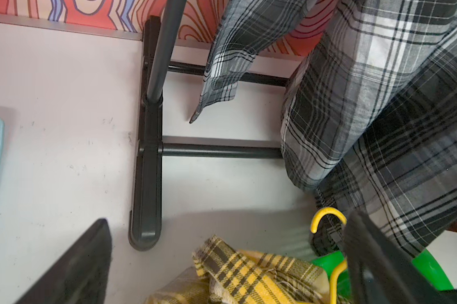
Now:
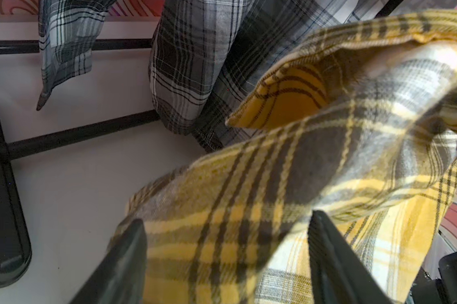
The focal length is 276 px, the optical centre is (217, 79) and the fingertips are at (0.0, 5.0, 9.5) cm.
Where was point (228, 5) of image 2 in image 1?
[375, 82]
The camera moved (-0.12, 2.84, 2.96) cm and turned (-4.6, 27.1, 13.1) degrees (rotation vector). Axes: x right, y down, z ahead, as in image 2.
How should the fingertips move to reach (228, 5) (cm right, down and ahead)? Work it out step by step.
In image 1: (375, 82)
Lens distortion: small, but non-square pixels can throw off triangulation
Estimated depth ~ 27.3 cm
Right of the camera ~ 1.1 cm
Down from the camera ~ -6.9 cm
Offset = (right, down, depth) - fingertips = (1.1, -6.9, 27.3) - (0.0, 5.0, 9.5) = (1.1, -11.9, 17.8) cm
If I closed now, would that point be between the fingertips? no
